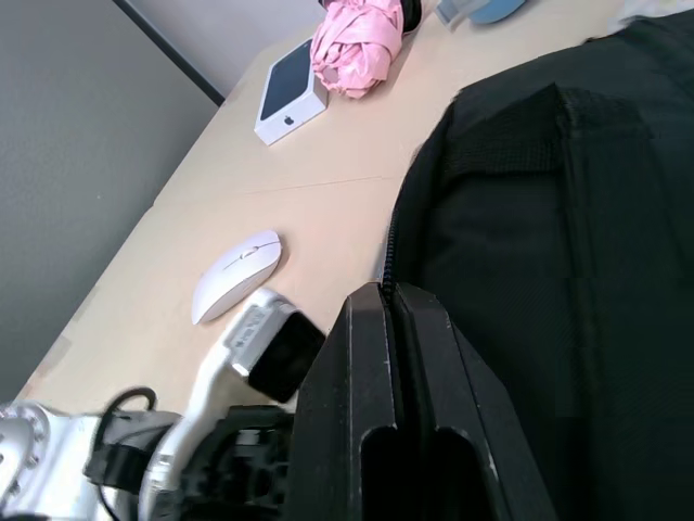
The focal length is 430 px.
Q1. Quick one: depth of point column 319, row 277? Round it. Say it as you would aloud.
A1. Thirteen inches.

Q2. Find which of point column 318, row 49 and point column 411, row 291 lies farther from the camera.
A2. Point column 318, row 49.

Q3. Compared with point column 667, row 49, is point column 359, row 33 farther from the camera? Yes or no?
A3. Yes.

